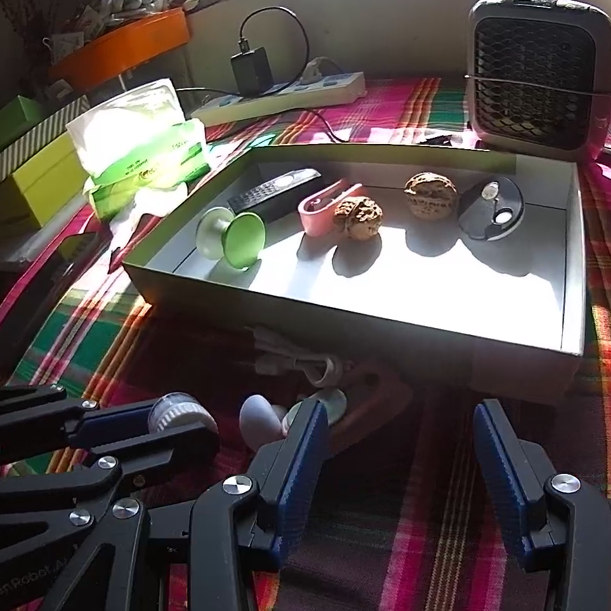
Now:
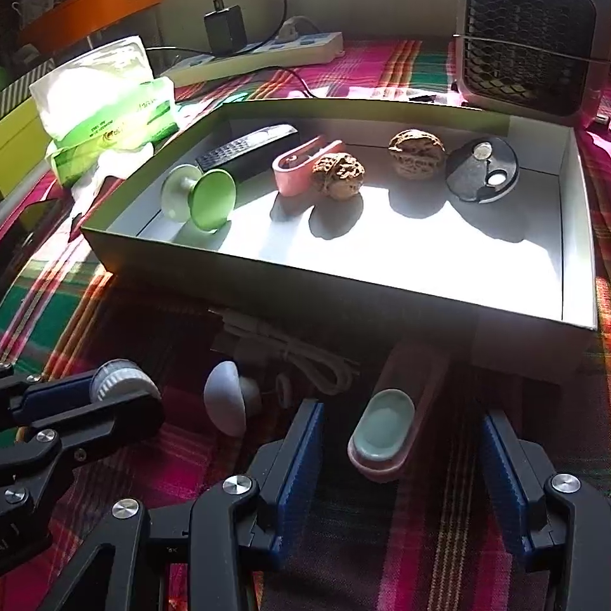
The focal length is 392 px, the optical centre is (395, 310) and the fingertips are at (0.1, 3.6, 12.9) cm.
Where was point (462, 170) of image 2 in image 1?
[472, 209]
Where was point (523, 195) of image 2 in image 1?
[529, 231]
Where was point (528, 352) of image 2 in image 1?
[522, 378]
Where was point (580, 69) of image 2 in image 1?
[584, 103]
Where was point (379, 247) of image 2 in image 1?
[396, 284]
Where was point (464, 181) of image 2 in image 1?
[473, 220]
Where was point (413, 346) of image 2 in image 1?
[421, 374]
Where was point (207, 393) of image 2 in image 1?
[240, 415]
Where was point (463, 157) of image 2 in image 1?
[473, 197]
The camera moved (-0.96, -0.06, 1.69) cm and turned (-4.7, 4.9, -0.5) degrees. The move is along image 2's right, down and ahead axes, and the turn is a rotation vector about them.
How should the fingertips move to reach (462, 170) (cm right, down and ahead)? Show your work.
Same point in image 1: (472, 209)
Lens distortion: small
With the camera's turn undone = (472, 209) rotated by (4.7, -4.9, 0.5) degrees = (440, 176)
Parallax in x = 440 - 462 = -22 px
Pixels from centre = 440 - 395 = 45 px
Depth = (focal length * move right - pixels from centre * move ahead) / parallax = (392 * (-0.96) - 45 * 1.69) / (-22) = (-376.32 - 76.05) / (-22) = -452.37 / (-22) = 20.6 cm
Right of the camera ~ 3.7 cm
Down from the camera ~ -7.8 cm
From the fingertips = (right, down, depth) - fingertips = (3.7, -7.8, 20.6) - (0.1, 3.6, 12.9) = (3.6, -11.4, 7.7) cm
Is that point where the fingertips would close? no
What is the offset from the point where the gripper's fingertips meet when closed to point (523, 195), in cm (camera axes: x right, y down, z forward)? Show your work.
Same point in image 1: (529, 231)
Lens distortion: small
With the camera's turn undone = (529, 231) rotated by (4.7, -4.9, 0.5) degrees = (496, 200)
Parallax in x = 496 - 523 = -27 px
Pixels from centre = 496 - 395 = 101 px
Depth = (focal length * move right - pixels from centre * move ahead) / parallax = (392 * (-0.96) - 101 * 1.69) / (-27) = (-376.32 - 170.69) / (-27) = -547.01 / (-27) = 20.3 cm
Right of the camera ~ 7.1 cm
Down from the camera ~ -6.4 cm
From the fingertips = (right, down, depth) - fingertips = (7.1, -6.4, 20.3) - (0.1, 3.6, 12.9) = (7.0, -10.0, 7.4) cm
Is that point where the fingertips would close? no
